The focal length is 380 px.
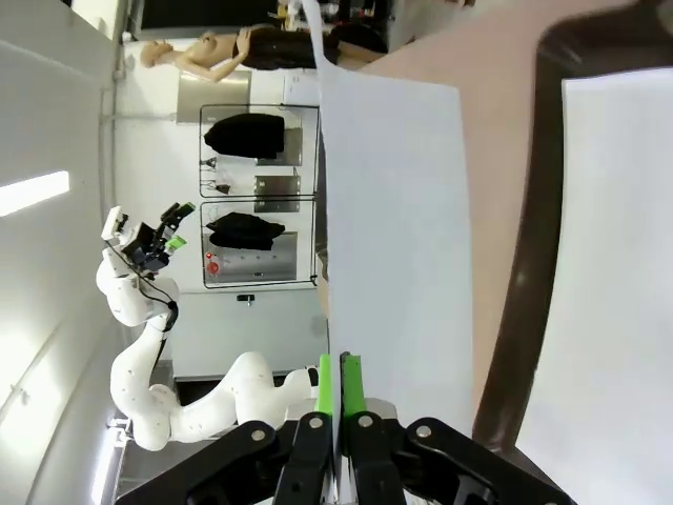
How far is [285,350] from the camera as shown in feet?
15.530

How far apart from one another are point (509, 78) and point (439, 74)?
0.427 feet

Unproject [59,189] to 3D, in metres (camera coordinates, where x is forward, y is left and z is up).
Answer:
(2.569, 2.364, 0.617)

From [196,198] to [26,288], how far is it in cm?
228.6

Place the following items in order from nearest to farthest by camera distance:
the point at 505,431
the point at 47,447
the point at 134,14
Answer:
the point at 505,431 → the point at 47,447 → the point at 134,14

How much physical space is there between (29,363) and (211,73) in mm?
2234

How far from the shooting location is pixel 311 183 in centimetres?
425.0

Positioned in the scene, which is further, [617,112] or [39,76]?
[39,76]

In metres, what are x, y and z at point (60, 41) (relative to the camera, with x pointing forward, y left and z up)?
(2.157, 2.325, 1.851)

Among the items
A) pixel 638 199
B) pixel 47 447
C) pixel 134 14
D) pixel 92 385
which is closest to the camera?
pixel 638 199

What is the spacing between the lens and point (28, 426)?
1665 millimetres

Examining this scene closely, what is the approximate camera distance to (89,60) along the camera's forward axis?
2.802 metres

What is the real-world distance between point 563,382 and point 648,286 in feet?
0.331

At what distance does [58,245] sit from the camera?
255.4 centimetres

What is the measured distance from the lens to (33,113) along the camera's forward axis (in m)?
2.005

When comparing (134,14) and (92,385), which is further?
(134,14)

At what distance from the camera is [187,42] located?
11.795 ft

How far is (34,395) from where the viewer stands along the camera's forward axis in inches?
72.55

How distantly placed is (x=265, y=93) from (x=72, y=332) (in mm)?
3049

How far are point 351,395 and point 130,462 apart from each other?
4001mm

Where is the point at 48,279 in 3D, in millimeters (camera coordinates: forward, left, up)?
(2349, 2251, -130)

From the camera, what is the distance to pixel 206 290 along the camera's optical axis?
441.1cm

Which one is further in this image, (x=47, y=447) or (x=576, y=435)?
(x=47, y=447)
